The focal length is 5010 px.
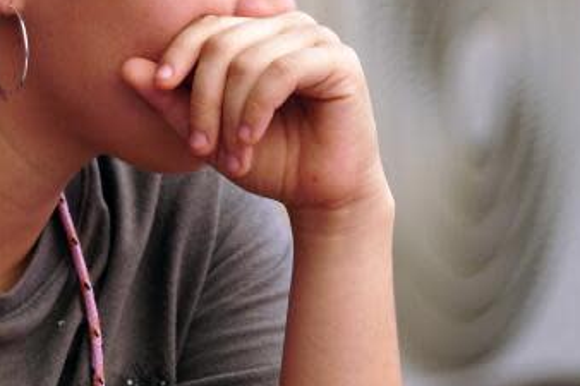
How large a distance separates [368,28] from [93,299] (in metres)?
3.32

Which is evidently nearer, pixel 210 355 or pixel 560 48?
pixel 210 355

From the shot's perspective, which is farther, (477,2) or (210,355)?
(477,2)

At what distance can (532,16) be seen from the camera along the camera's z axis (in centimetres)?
723

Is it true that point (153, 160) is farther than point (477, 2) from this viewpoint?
No

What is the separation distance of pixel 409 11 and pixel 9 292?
3.54m

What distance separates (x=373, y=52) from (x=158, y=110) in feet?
11.7

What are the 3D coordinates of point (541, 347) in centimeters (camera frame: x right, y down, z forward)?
(37, 23, 744)

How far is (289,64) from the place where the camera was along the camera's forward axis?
3109mm

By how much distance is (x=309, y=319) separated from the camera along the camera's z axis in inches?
128

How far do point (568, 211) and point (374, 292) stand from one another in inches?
163

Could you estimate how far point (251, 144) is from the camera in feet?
10.3

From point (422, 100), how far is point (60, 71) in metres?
3.70

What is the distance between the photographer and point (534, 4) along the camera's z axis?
7.23m

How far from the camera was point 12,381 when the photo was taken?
3.31m

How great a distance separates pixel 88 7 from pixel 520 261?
13.6 ft

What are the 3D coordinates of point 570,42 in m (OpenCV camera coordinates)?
(0.41, -0.22, 7.32)

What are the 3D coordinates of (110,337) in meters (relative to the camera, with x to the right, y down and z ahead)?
(-0.12, 0.10, 3.42)

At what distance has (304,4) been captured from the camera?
21.4 ft

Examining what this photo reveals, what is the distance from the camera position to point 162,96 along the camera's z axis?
3.14 metres

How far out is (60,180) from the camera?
10.8ft
